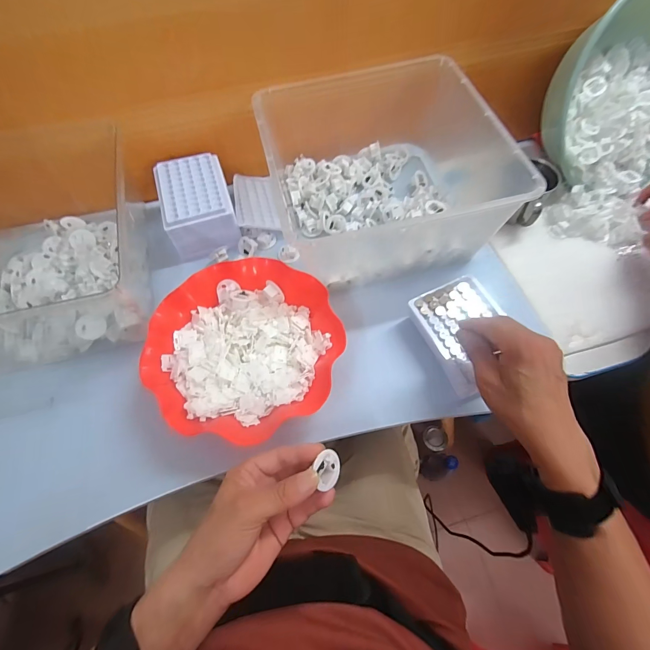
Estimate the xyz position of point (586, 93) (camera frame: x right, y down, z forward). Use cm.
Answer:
(41.8, -36.9, 54.6)

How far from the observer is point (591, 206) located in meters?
0.576

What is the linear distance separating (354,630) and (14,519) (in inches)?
14.96

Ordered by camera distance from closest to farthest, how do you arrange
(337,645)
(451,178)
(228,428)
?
(337,645) → (228,428) → (451,178)

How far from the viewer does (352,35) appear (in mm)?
486

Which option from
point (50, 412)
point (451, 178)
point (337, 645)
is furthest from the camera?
point (451, 178)

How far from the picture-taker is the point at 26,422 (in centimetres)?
40.6

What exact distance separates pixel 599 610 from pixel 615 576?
3.4cm

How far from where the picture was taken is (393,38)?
0.491 meters

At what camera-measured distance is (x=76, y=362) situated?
0.442m

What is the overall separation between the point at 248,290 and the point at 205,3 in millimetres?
374

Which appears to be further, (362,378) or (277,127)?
(277,127)

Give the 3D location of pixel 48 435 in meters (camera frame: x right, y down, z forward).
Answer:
(-0.331, 0.132, 0.409)

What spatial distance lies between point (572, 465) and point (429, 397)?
157 mm

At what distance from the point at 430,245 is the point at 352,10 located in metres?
0.338

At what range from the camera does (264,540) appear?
11.72 inches

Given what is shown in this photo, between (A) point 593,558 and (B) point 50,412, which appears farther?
(B) point 50,412

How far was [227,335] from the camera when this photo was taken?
1.363 feet

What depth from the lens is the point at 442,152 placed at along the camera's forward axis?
0.603 metres

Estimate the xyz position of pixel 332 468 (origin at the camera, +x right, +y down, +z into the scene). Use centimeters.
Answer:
(0.7, 12.7, 30.4)

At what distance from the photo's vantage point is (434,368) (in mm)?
426

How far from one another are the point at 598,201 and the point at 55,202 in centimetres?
91.9

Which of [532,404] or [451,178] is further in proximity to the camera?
[451,178]
